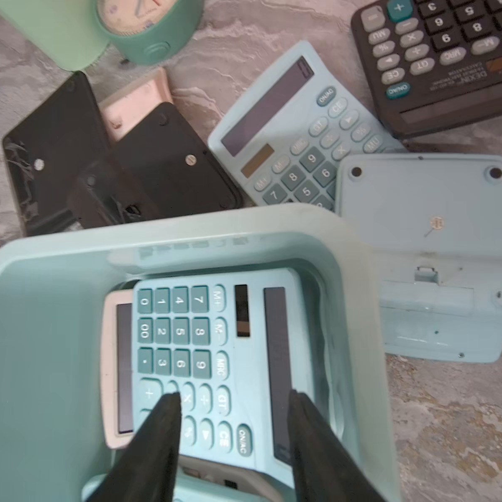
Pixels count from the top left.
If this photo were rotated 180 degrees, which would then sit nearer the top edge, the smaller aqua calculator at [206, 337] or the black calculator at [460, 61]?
The smaller aqua calculator
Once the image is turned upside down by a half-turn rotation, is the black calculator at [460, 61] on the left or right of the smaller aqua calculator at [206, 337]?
Left
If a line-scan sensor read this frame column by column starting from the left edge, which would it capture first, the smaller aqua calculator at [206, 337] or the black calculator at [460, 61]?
The smaller aqua calculator
